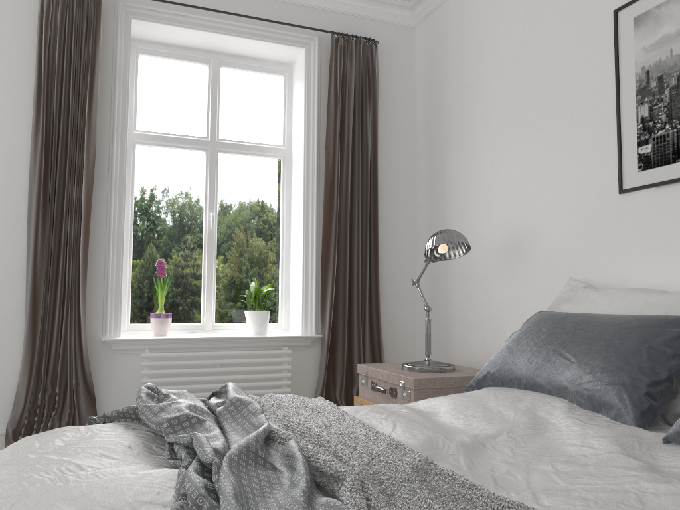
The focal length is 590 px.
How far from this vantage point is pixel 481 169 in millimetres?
3466

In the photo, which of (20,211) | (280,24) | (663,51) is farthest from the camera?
(280,24)

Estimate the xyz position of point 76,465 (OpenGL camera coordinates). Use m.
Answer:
(-0.61, -0.49, -1.37)

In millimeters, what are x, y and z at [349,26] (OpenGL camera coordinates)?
(67, 1594, -4103)

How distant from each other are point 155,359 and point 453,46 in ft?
8.86

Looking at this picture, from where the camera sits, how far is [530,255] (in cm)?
304

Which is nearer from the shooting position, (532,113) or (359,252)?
(532,113)

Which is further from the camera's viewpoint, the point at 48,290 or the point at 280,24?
the point at 280,24

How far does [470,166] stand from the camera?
357cm

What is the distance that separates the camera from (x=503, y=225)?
10.7 ft

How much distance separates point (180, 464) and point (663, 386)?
130 cm

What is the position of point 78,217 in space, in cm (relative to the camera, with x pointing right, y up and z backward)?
(-147, 21, -331)

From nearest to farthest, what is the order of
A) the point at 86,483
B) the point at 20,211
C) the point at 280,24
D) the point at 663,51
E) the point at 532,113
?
the point at 86,483, the point at 663,51, the point at 532,113, the point at 20,211, the point at 280,24

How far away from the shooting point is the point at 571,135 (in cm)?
280

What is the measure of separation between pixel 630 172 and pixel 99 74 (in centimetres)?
284

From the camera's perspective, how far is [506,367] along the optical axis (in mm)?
2118

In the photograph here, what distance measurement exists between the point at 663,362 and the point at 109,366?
9.32ft

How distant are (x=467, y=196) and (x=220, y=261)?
66.8 inches

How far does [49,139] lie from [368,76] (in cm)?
205

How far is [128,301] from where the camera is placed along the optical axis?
12.4 ft

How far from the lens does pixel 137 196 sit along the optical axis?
385 cm

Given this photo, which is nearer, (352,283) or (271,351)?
(271,351)

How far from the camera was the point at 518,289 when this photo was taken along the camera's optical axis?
10.2 feet
